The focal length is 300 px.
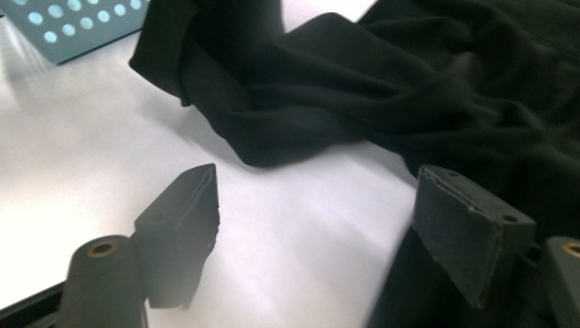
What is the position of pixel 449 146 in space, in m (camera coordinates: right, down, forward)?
(0.068, -0.008, 0.125)

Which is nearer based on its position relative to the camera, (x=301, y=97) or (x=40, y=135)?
(x=301, y=97)

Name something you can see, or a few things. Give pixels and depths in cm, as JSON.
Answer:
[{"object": "bunched cloth", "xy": [328, 103], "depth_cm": 16.5}]

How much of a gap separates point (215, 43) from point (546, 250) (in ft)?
0.61

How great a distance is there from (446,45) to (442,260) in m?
0.18

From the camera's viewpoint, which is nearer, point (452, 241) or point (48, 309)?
point (48, 309)

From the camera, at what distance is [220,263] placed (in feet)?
0.45

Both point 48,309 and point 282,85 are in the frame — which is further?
point 282,85

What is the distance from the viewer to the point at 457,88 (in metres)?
0.13

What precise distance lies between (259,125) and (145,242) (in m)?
0.10

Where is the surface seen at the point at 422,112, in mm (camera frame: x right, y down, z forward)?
(61, -24, 136)

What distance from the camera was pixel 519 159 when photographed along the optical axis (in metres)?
0.12

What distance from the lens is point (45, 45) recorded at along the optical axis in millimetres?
247

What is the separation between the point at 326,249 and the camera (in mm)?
136

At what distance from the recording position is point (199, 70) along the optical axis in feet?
0.57

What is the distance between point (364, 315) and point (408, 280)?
22 millimetres

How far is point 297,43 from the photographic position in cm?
21.3

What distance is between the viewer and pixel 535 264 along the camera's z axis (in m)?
0.06
